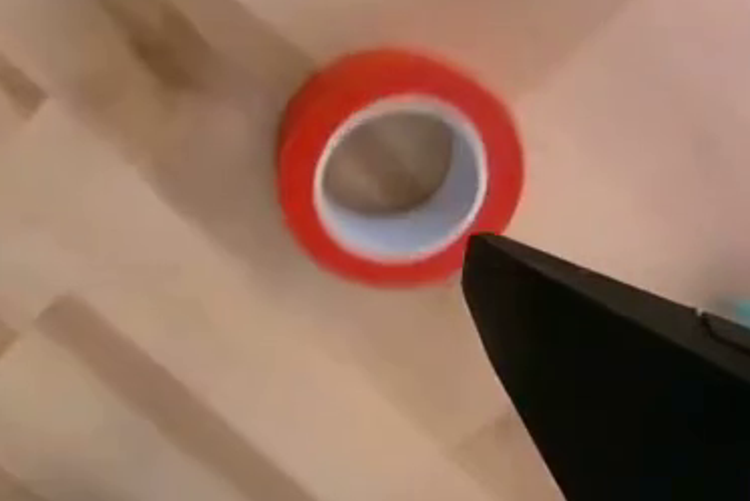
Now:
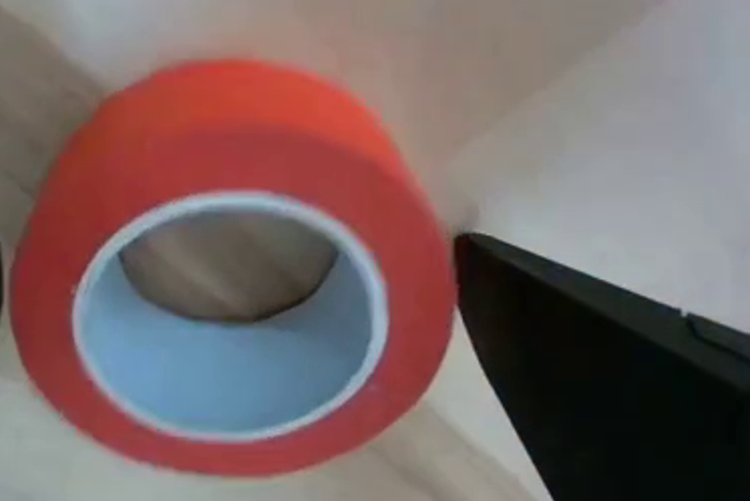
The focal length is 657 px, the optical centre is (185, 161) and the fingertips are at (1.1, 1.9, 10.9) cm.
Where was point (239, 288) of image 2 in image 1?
[388, 192]
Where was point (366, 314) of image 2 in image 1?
[475, 174]
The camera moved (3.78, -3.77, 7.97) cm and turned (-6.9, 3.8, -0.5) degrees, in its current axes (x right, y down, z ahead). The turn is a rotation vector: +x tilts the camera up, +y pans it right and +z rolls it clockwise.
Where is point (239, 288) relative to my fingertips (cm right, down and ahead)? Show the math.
Match in image 1: (388, 192)
Lens distortion: small
With the camera's turn undone = (388, 192) rotated by (6.9, -3.8, 0.5) degrees = (341, 114)
Disparity in y = 114 - 288 = -174 px
Pixels from centre = 114 - 161 = -47 px
Depth = (focal length * move down - pixels from centre * move ahead) / disparity = (657 * (-3.77) - (-47) * 7.97) / (-174) = (-2476.89 - (-374.59)) / (-174) = -2102.3 / (-174) = 12.1 cm
Right of the camera = (x - centre x) * depth / focal length = (239 - 185) * 12.1 / 657 = 1.0 cm
Down from the camera = (y - centre y) * depth / focal length = (288 - 161) * 12.1 / 657 = 2.3 cm
Offset = (right, down, depth) - fingertips = (1.0, 2.3, 12.1) - (1.1, 1.9, 10.9) = (-0.1, 0.4, 1.2) cm
Would closing now pinch that exact spot? maybe
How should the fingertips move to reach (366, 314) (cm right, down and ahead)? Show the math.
Match in image 1: (475, 174)
Lens distortion: small
With the camera's turn undone = (475, 174) rotated by (6.9, -3.8, 0.5) degrees = (426, 98)
Disparity in y = 98 - 314 = -216 px
Pixels from centre = 98 - 161 = -63 px
Depth = (focal length * move down - pixels from centre * move ahead) / disparity = (657 * (-3.77) - (-63) * 7.97) / (-216) = (-2476.89 - (-502.11)) / (-216) = -1974.78 / (-216) = 9.1 cm
Right of the camera = (x - centre x) * depth / focal length = (366 - 185) * 9.1 / 657 = 2.5 cm
Down from the camera = (y - centre y) * depth / focal length = (314 - 161) * 9.1 / 657 = 2.1 cm
Offset = (right, down, depth) - fingertips = (2.5, 2.1, 9.1) - (1.1, 1.9, 10.9) = (1.4, 0.2, -1.8) cm
Would closing now pinch that exact spot? yes
